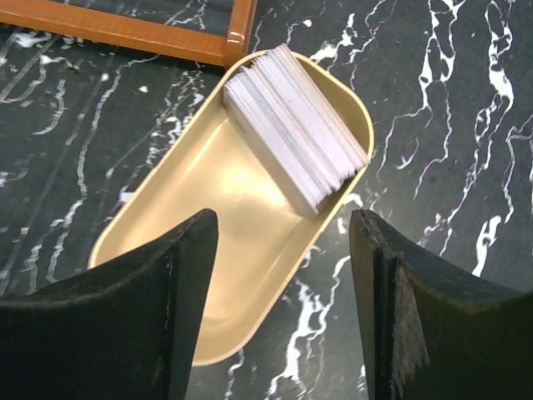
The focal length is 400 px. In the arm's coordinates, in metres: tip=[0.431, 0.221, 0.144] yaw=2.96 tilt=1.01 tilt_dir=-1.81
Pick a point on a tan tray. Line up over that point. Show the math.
Tan tray: at (210, 169)
Spot straight below the gripper: (270, 218)
Error right in the image: about -0.040 m
Error up in the image: about 0.032 m
Image right, in the arm's axes = (cos(yaw), sin(yaw)) = (cos(2.96), sin(2.96)) = (-0.984, 0.181)
Image up, in the arm's axes = (-sin(yaw), cos(yaw)) = (-0.181, -0.984)
Move = error right * image right + error up * image up = -0.040 * (-0.984, 0.181) + 0.032 * (-0.181, -0.984) = (0.034, -0.039) m
Target = tip + move = (0.431, 0.221) + (0.034, -0.039) = (0.465, 0.182) m
Distance to move = sqrt(0.034^2 + (-0.039)^2) = 0.052 m
Lined up to begin with (within 0.02 m)? 0.052 >= 0.02, so no
